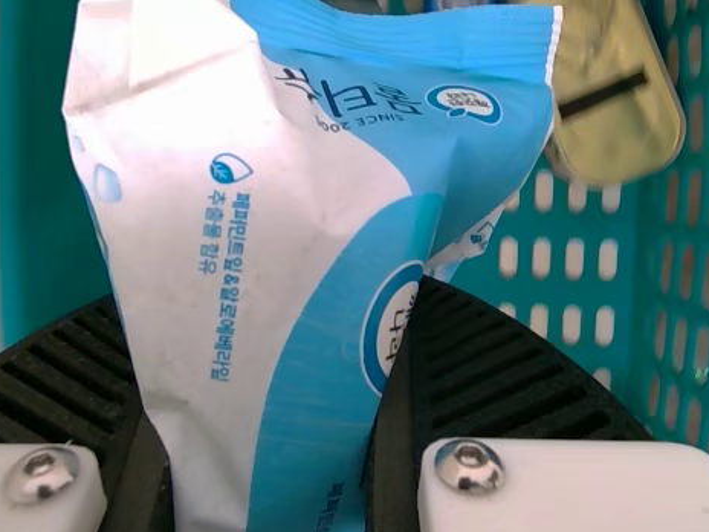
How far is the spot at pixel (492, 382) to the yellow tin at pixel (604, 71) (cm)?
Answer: About 23.3 centimetres apart.
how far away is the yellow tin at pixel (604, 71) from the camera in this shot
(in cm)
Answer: The yellow tin at pixel (604, 71) sits about 27.4 centimetres away.
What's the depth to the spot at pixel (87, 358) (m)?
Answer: Maybe 0.092 metres.
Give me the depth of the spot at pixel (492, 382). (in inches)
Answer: About 3.6 inches from the camera.
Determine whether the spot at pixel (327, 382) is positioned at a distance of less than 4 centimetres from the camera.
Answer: No
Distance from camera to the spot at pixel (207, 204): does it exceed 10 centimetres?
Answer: No
